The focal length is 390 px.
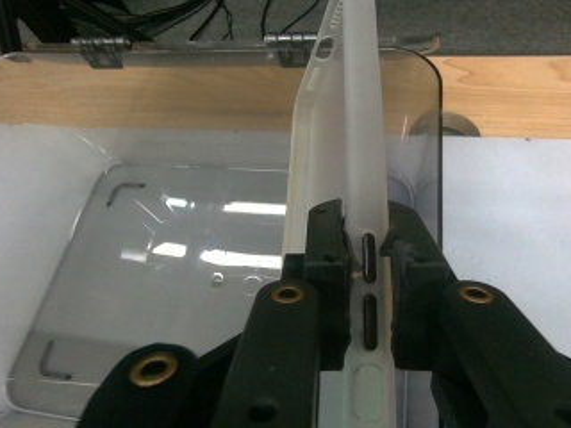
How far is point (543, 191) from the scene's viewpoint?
0.220 metres

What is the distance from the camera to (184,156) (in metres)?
0.285

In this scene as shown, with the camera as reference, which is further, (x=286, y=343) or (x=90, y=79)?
(x=90, y=79)

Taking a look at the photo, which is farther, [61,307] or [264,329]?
[61,307]

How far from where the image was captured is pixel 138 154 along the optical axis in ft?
0.966

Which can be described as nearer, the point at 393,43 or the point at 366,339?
the point at 366,339

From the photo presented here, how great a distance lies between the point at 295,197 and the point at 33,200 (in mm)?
168

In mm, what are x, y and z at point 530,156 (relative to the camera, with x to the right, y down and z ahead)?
(156, -37, 232)

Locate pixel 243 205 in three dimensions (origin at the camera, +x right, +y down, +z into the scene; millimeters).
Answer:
(-27, -5, 256)

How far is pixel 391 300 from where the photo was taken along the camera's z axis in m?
0.085

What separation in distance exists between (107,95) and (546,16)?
4.449ft

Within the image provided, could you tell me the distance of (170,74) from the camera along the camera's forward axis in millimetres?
212

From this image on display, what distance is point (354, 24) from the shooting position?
11.9 centimetres

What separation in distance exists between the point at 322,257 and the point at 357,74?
0.191 feet

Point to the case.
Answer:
(347,125)

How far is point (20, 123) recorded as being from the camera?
0.231m

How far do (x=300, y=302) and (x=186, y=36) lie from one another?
4.898 feet

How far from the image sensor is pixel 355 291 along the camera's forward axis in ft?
0.285
